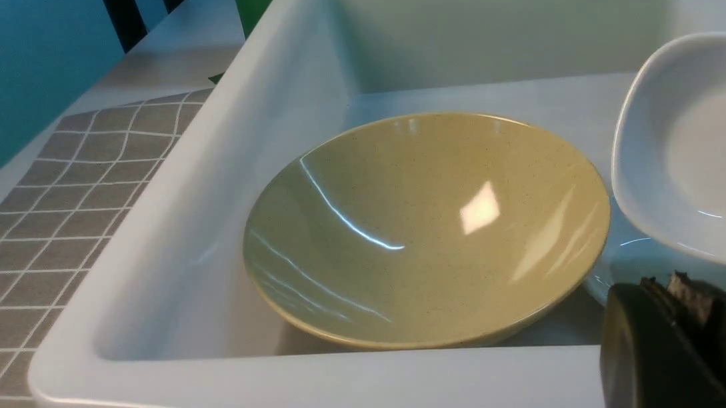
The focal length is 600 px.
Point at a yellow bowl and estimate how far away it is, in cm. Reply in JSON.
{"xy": [425, 235], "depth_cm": 44.4}
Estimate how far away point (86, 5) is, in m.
0.89
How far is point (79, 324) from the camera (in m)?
0.24
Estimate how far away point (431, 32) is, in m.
0.62
